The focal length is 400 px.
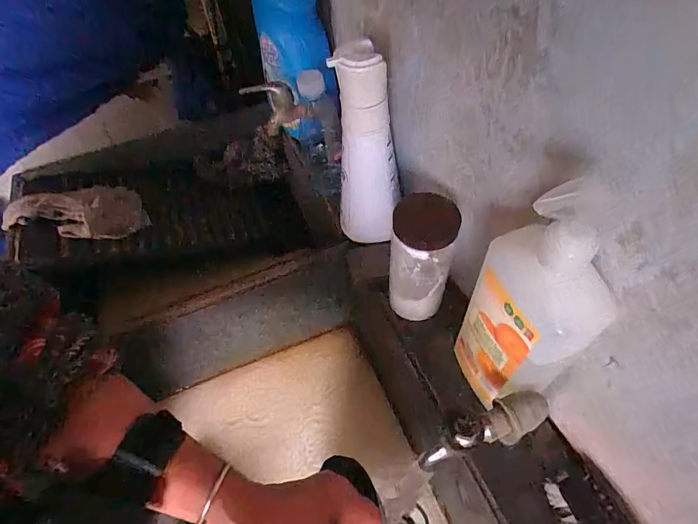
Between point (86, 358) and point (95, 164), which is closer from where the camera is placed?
point (86, 358)

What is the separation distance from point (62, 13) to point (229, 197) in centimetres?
37.1

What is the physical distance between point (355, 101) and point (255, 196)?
0.465m

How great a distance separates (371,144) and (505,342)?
24.7cm

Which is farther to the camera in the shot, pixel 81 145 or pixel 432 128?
pixel 81 145

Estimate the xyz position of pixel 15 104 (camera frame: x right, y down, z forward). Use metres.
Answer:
(-0.523, -0.248, 0.627)

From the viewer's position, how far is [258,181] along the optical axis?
2.552ft

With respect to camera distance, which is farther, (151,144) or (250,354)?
(151,144)

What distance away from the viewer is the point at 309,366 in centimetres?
63.1

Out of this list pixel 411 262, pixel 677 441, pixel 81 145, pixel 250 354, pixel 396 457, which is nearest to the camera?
pixel 677 441

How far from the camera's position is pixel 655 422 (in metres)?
0.281

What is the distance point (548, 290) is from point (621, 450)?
0.169 meters

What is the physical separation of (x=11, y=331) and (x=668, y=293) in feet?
1.346

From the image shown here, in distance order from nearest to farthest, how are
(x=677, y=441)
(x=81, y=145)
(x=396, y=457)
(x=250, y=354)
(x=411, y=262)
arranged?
(x=677, y=441)
(x=411, y=262)
(x=396, y=457)
(x=250, y=354)
(x=81, y=145)

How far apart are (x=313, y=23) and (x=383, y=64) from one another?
298 millimetres

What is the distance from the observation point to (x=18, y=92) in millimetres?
610

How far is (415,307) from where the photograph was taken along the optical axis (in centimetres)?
45.1

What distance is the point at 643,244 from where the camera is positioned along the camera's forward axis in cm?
23.9

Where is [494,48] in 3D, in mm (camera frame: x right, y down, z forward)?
(109, -159, 299)

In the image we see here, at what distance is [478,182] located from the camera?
14.54 inches

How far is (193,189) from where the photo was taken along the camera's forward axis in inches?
31.08

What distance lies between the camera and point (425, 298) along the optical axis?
0.431 meters

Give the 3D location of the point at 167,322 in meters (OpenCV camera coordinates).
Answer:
(-0.230, 0.076, 0.508)
